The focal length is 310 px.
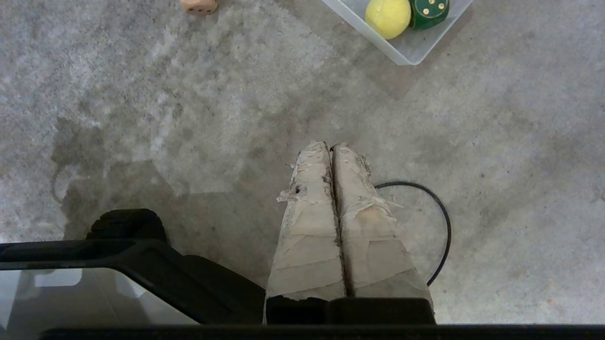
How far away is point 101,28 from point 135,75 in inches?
3.78

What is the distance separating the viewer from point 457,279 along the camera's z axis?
1.764ft

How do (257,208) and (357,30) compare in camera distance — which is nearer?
(357,30)

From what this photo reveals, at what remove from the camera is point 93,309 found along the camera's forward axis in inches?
12.04

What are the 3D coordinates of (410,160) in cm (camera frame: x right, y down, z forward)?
(18.1, -1.9, 50.8)

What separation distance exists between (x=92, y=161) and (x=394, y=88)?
1.794 feet

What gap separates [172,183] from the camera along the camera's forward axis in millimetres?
545

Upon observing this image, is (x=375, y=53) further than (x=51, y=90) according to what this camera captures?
No

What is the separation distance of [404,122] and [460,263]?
270 mm

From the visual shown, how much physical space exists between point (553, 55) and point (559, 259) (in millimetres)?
347

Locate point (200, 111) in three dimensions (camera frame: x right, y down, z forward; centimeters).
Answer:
(-17.6, -10.4, 52.1)

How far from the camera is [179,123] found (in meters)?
0.526

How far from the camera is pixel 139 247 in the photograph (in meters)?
0.341

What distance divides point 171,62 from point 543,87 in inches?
23.95

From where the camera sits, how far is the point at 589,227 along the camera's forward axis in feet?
1.687

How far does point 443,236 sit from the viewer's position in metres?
0.525

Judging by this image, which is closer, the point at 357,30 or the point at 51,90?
the point at 357,30

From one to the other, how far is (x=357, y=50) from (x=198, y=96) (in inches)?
10.85

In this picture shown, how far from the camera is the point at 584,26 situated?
46.2 cm

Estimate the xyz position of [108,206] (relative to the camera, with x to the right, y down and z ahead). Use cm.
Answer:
(-36.0, 6.4, 56.1)

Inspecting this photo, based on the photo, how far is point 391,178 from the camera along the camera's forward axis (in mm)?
515
